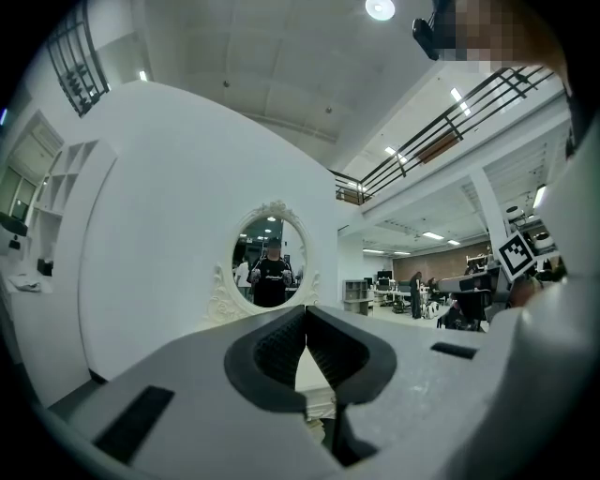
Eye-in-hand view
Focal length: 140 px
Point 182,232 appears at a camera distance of 0.69 m.
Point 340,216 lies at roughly 3.55 m from the camera.
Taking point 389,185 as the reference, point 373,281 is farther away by 2.20 m.
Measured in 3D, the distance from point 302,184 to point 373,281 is 5.44 m.
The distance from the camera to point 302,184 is 1.05 m.
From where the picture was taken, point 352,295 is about 3.50 m away.
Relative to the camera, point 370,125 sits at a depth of 3.12 m.
